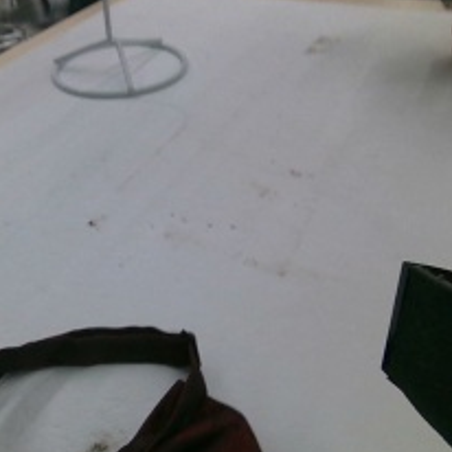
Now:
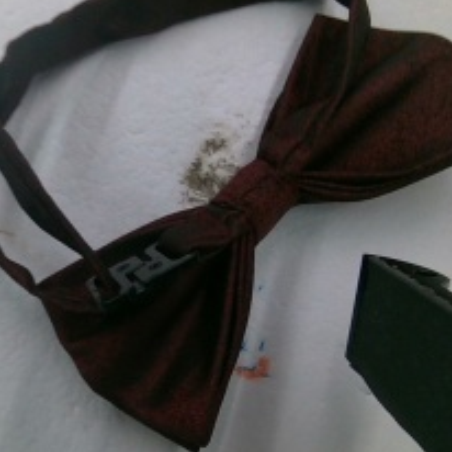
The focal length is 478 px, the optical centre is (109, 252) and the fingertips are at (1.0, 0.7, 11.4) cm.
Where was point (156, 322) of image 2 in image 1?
out of view
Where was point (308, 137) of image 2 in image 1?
out of view
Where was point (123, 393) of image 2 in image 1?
out of view
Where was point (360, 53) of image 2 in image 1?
[188, 410]
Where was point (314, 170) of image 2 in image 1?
out of view
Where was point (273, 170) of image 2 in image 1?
out of view
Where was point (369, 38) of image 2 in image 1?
[204, 402]
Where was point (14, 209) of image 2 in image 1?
out of view
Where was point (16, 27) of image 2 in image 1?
[7, 341]
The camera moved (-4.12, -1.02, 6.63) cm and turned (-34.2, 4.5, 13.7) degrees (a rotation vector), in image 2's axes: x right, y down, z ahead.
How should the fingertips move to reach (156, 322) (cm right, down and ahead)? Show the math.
Match in image 1: out of view, so can't triangulate
Depth by eye ≈ 10.3 cm
Right of the camera = (x − centre x) × depth ÷ focal length = (156 − 109) × 10.3 ÷ 478 = 1.0 cm
Down from the camera = (y − centre y) × depth ÷ focal length = (322 − 252) × 10.3 ÷ 478 = 1.5 cm
Offset = (right, down, depth) − fingertips = (1.0, 1.5, 10.3) − (1.0, 0.7, 11.4) = (0.0, 0.8, -1.1) cm
If I closed now, would that point be between the fingertips? yes
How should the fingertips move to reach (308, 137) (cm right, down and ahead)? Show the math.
Match in image 1: out of view, so can't triangulate
Depth by eye ≈ 10.2 cm
Right of the camera = (x − centre x) × depth ÷ focal length = (308 − 109) × 10.2 ÷ 478 = 4.2 cm
Down from the camera = (y − centre y) × depth ÷ focal length = (137 − 252) × 10.2 ÷ 478 = -2.5 cm
Offset = (right, down, depth) − fingertips = (4.2, -2.5, 10.2) − (1.0, 0.7, 11.4) = (3.2, -3.2, -1.2) cm
If I closed now, would that point be between the fingertips? no
